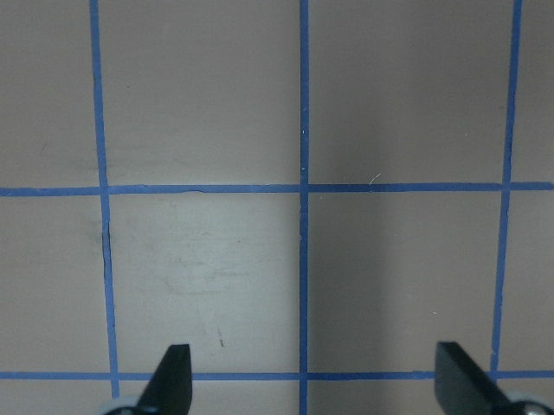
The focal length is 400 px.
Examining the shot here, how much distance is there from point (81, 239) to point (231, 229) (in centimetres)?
18.4

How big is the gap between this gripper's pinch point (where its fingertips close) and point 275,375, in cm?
38.2

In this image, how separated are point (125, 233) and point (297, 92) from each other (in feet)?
0.879

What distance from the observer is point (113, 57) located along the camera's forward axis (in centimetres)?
46.4

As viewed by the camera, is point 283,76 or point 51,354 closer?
point 283,76

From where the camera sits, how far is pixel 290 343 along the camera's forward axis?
0.503 m

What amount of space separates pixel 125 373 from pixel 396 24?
0.537 metres

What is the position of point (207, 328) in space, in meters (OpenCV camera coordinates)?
(-0.092, 0.153, 0.502)

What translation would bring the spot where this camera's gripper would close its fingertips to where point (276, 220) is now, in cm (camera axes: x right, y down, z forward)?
(-1.7, -4.3, 32.5)

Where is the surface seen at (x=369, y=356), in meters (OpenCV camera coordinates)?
(0.111, 0.189, 0.504)

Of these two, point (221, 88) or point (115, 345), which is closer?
point (221, 88)

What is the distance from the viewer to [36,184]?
48.3cm

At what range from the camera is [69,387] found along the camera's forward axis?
0.513 meters

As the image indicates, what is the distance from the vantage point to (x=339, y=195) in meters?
0.481

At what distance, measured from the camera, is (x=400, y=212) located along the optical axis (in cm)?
48.3

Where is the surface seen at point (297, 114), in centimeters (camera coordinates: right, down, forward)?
(1.9, -10.9, 47.0)

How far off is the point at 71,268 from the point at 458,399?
48.5 centimetres

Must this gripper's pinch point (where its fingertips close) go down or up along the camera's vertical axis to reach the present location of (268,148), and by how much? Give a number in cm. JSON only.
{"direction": "up", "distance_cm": 12.8}

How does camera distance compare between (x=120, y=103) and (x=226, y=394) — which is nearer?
(x=120, y=103)

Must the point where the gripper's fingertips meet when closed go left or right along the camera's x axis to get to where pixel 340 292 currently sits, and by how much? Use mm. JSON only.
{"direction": "right", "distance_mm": 62}

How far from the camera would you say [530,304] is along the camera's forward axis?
49.5cm

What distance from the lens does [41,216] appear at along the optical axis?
487 millimetres

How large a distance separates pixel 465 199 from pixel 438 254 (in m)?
0.074

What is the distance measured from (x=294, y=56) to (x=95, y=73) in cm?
23.3

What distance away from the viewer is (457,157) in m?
0.475
